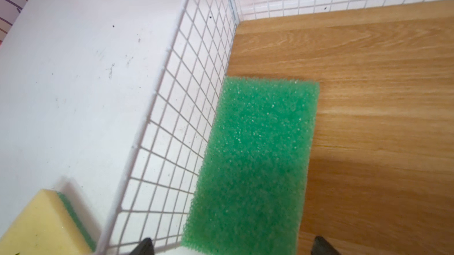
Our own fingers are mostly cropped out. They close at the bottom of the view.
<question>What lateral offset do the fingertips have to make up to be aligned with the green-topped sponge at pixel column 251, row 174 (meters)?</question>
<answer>right 0.012 meters</answer>
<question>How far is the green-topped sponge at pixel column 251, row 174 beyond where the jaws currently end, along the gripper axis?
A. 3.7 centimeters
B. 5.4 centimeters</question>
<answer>A. 3.7 centimeters</answer>
